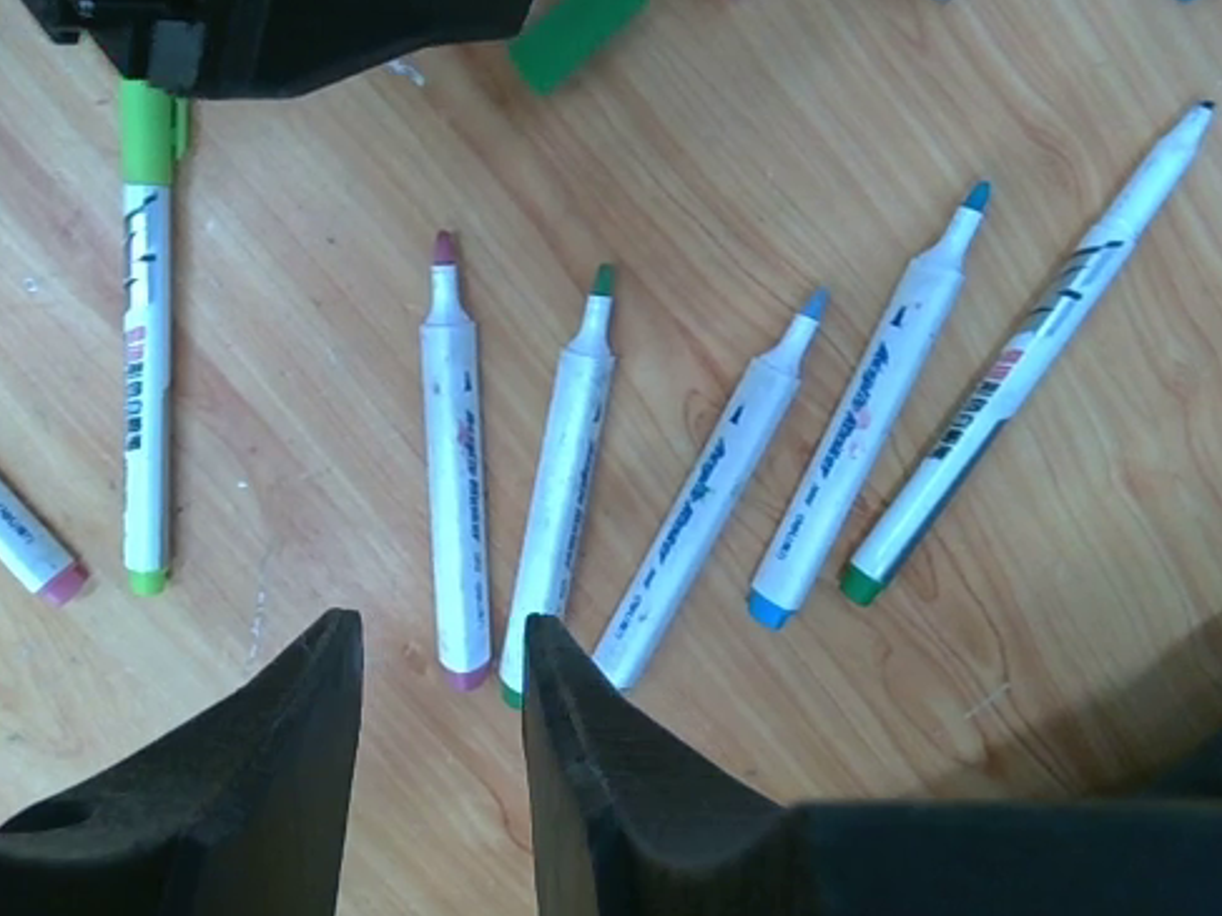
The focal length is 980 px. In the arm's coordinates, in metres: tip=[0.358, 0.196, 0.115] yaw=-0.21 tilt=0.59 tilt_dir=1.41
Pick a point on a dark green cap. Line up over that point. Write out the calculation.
Dark green cap: at (598, 8)
Where the gripper would land: (466, 491)
Offset right in the picture ≈ 0.028 m
Offset up in the picture ≈ 0.105 m
Picture right, in the arm's axes = (cos(yaw), sin(yaw)) = (cos(-0.21), sin(-0.21)) = (0.978, -0.208)
Picture up, in the arm's axes = (-sin(yaw), cos(yaw)) = (0.208, 0.978)
Move = offset right × picture right + offset up × picture up = 0.028 × (0.978, -0.208) + 0.105 × (0.208, 0.978) = (0.049, 0.097) m
New position = tip + move = (0.358, 0.196) + (0.049, 0.097) = (0.407, 0.293) m
Length of the move = √(0.049² + 0.097²) = 0.109 m
Lined up already (within 0.02 m)? 0.109 ≥ 0.02, so no
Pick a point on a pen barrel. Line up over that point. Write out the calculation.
Pen barrel: at (452, 422)
Where the gripper would land: (466, 491)
Offset right in the picture ≈ -0.004 m
Offset up in the picture ≈ 0.017 m
Picture right, in the arm's axes = (cos(yaw), sin(yaw)) = (cos(-0.21), sin(-0.21)) = (0.978, -0.208)
Picture up, in the arm's axes = (-sin(yaw), cos(yaw)) = (0.208, 0.978)
Move = offset right × picture right + offset up × picture up = -0.004 × (0.978, -0.208) + 0.017 × (0.208, 0.978) = (0.000, 0.017) m
New position = tip + move = (0.358, 0.196) + (0.000, 0.017) = (0.358, 0.213) m
Length of the move = √(0.000² + 0.017²) = 0.017 m
Lined up already (within 0.02 m)? 0.017 < 0.02, so yes
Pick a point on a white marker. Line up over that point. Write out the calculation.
White marker: at (927, 292)
Where the gripper would land: (466, 491)
Offset right in the picture ≈ 0.102 m
Offset up in the picture ≈ 0.047 m
Picture right, in the arm's axes = (cos(yaw), sin(yaw)) = (cos(-0.21), sin(-0.21)) = (0.978, -0.208)
Picture up, in the arm's axes = (-sin(yaw), cos(yaw)) = (0.208, 0.978)
Move = offset right × picture right + offset up × picture up = 0.102 × (0.978, -0.208) + 0.047 × (0.208, 0.978) = (0.110, 0.025) m
New position = tip + move = (0.358, 0.196) + (0.110, 0.025) = (0.468, 0.221) m
Length of the move = √(0.110² + 0.025²) = 0.113 m
Lined up already (within 0.02 m)? 0.113 ≥ 0.02, so no
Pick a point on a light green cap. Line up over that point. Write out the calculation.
Light green cap: at (151, 116)
Where the gripper would land: (466, 491)
Offset right in the picture ≈ -0.069 m
Offset up in the picture ≈ 0.084 m
Picture right, in the arm's axes = (cos(yaw), sin(yaw)) = (cos(-0.21), sin(-0.21)) = (0.978, -0.208)
Picture up, in the arm's axes = (-sin(yaw), cos(yaw)) = (0.208, 0.978)
Move = offset right × picture right + offset up × picture up = -0.069 × (0.978, -0.208) + 0.084 × (0.208, 0.978) = (-0.050, 0.097) m
New position = tip + move = (0.358, 0.196) + (-0.050, 0.097) = (0.308, 0.293) m
Length of the move = √((-0.050)² + 0.097²) = 0.109 m
Lined up already (within 0.02 m)? 0.109 ≥ 0.02, so no
